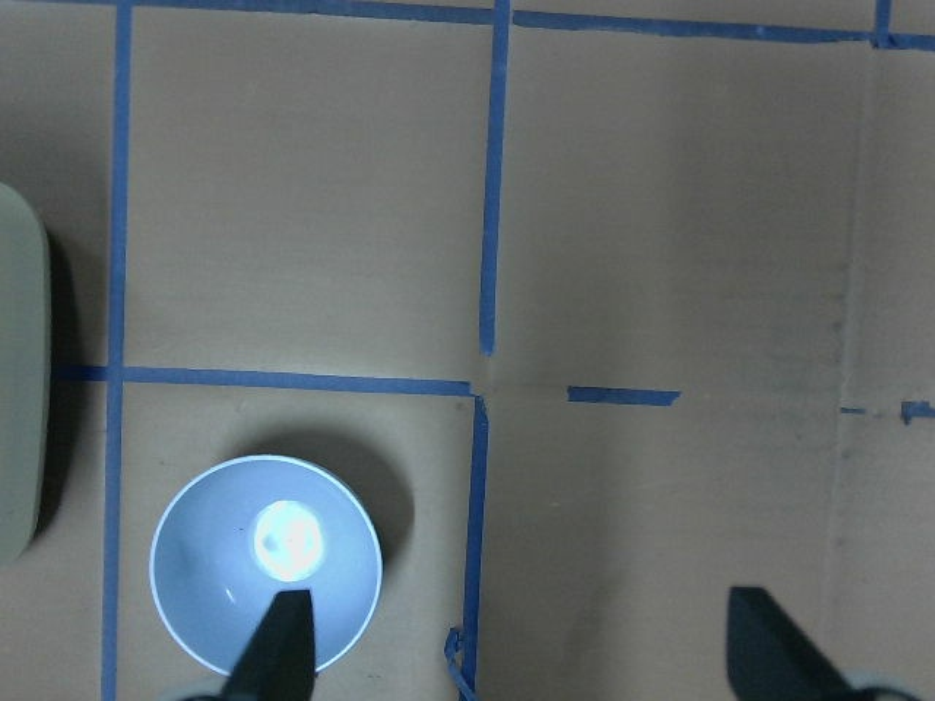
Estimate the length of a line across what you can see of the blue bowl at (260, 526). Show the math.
Real size ≈ 13.6 cm
Edges: (149, 569), (380, 558)
Size in pixels = √((380 − 149)² + (569 − 558)²) = 231 px
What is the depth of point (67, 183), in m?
0.435
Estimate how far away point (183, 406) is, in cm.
44.6
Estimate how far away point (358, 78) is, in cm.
43.3
